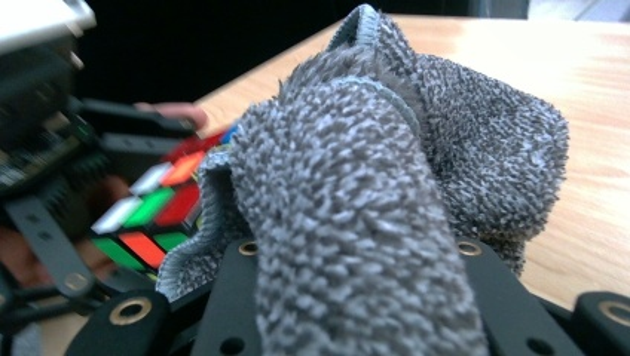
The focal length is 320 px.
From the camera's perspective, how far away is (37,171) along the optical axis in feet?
0.409

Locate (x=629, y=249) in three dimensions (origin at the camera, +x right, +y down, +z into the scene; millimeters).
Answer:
(171, 38, 174)

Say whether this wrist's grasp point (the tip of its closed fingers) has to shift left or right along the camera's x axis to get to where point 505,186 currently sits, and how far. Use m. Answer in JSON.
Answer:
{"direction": "right", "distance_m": 0.047}

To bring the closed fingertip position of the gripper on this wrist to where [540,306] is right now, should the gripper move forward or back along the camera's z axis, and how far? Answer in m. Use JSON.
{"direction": "back", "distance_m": 0.052}

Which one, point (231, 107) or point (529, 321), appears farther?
point (231, 107)

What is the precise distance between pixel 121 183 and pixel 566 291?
0.236 metres

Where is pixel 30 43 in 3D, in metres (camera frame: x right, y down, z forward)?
(-0.094, -0.045, 0.106)

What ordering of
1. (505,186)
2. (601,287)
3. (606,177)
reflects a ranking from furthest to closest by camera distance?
1. (606,177)
2. (601,287)
3. (505,186)

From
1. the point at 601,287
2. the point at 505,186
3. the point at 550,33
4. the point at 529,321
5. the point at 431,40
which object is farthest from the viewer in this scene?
the point at 431,40

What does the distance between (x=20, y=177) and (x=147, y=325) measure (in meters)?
0.107

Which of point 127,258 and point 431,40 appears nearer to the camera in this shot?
point 127,258

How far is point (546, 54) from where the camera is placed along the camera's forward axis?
0.339 m

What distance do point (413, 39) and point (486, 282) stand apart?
46.1 centimetres

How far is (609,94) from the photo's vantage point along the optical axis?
26.8 centimetres

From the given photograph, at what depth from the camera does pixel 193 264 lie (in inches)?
3.78

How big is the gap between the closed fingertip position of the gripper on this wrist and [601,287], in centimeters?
15.5

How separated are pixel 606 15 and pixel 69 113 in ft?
7.478

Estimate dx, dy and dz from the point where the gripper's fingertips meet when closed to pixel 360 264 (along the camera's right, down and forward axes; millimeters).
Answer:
(-2, 5, -65)

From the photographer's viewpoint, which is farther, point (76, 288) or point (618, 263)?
point (618, 263)

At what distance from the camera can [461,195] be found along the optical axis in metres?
0.096

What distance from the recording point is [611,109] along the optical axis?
0.255m

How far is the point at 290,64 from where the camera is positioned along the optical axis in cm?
50.8

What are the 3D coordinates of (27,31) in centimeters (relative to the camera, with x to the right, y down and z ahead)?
(-9.3, -4.8, 10.4)

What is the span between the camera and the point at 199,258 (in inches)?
3.80

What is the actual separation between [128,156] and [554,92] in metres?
0.340

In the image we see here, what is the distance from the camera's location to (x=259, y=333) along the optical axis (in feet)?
0.180

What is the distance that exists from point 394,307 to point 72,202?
0.500 feet
